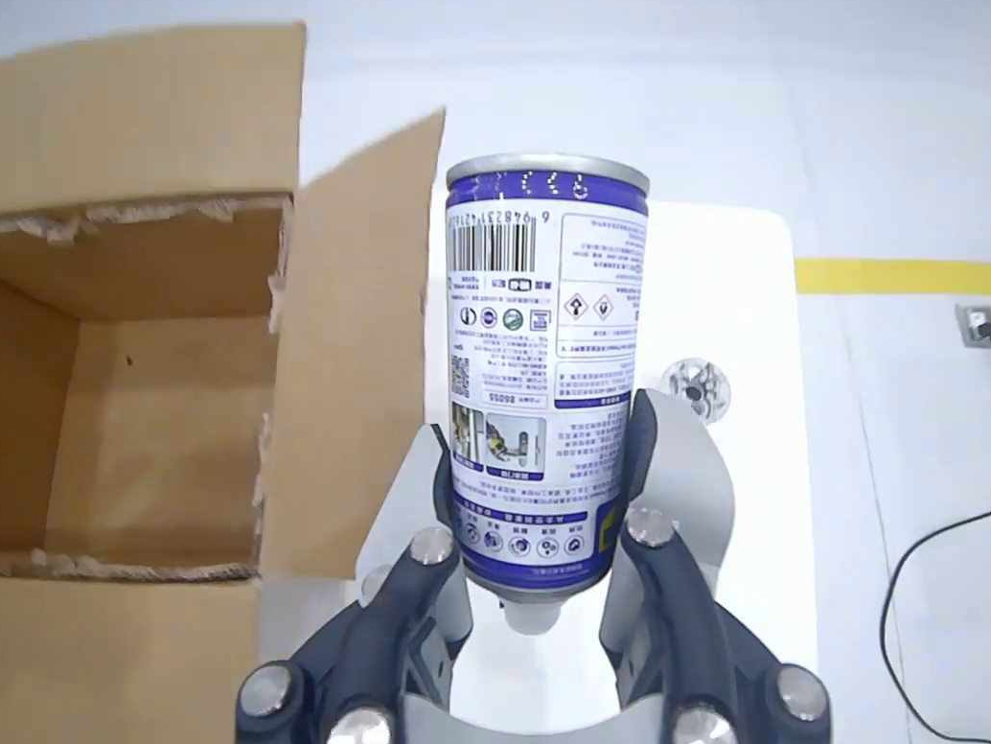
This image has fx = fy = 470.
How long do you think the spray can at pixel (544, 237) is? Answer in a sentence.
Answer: Judging from the image, the spray can at pixel (544, 237) is about 108 mm long.
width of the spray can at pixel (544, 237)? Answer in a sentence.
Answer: A gripper closing on the spray can at pixel (544, 237) needs an opening of about 40 mm.
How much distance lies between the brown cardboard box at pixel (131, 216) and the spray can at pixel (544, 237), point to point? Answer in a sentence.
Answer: The real-world distance between the brown cardboard box at pixel (131, 216) and the spray can at pixel (544, 237) is approximately 347 mm.
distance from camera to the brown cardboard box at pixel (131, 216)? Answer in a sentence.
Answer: The brown cardboard box at pixel (131, 216) has a depth from the camera of 288 mm.
